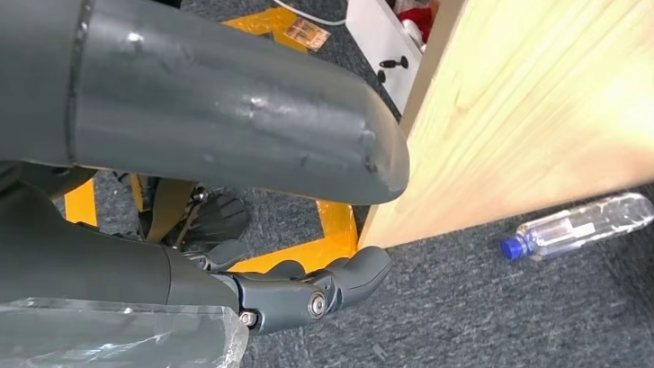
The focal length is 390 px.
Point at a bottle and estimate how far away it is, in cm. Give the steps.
Position in the image: (617, 214)
Edge pixels: (501, 251), (652, 204)
Span in the image = sqrt((652 - 501)^2 + (251 - 204)^2) = 158 px
Physical span ≈ 22.4 cm
Depth = focal length * physical span / span in the image = 390 * 22.4 / 158 = 55.3 cm
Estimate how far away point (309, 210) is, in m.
0.655
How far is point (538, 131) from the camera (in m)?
0.269
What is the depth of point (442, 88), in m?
0.185
